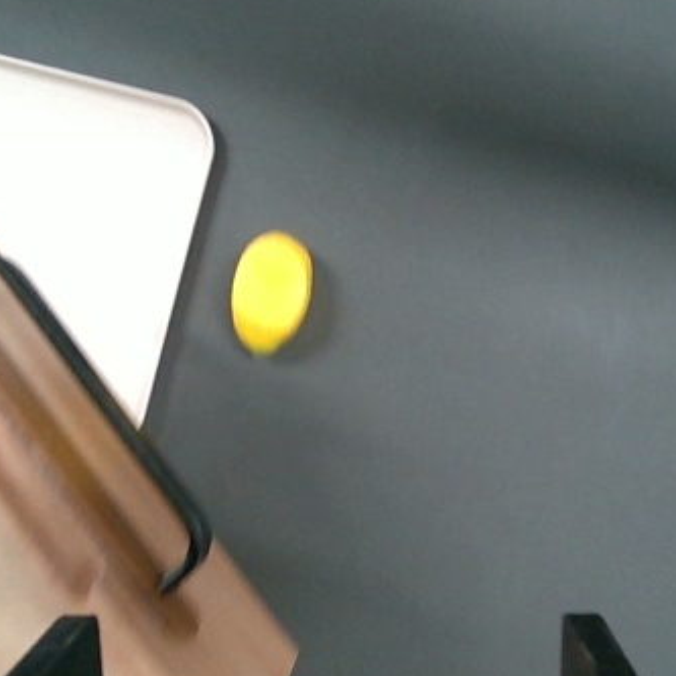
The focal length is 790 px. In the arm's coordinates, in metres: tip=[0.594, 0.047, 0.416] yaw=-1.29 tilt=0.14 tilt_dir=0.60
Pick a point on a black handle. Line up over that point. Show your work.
Black handle: at (197, 541)
Going straight down, the gripper lands at: (389, 430)
Gap right in the picture ≈ -0.051 m
Gap up in the picture ≈ -0.004 m
Picture right, in the arm's axes = (cos(yaw), sin(yaw)) = (cos(-1.29), sin(-1.29)) = (0.277, -0.961)
Picture up, in the arm's axes = (-sin(yaw), cos(yaw)) = (0.961, 0.277)
Move = gap right × picture right + gap up × picture up = -0.051 × (0.277, -0.961) + (-0.004) × (0.961, 0.277) = (-0.018, 0.048) m
Goal = tip + move = (0.594, 0.047) + (-0.018, 0.048) = (0.576, 0.095) m
Distance to move = √((-0.018)² + 0.048²) = 0.051 m
Lined up before the move (within 0.02 m)? 0.051 ≥ 0.02, so no
